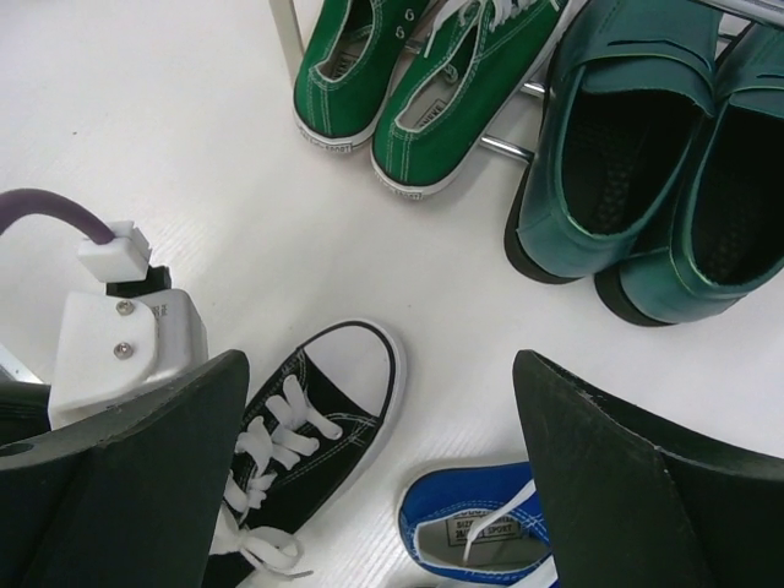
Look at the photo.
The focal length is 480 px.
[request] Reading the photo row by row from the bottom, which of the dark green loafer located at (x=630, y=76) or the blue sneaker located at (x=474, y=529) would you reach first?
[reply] the blue sneaker
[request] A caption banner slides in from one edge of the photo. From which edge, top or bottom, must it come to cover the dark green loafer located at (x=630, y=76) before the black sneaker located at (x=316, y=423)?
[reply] top
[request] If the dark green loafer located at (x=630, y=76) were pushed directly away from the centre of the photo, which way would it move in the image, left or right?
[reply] right
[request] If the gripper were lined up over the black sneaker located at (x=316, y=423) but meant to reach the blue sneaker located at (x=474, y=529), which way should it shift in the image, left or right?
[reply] right
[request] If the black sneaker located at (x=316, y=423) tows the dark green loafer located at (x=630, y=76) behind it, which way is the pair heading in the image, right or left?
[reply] left
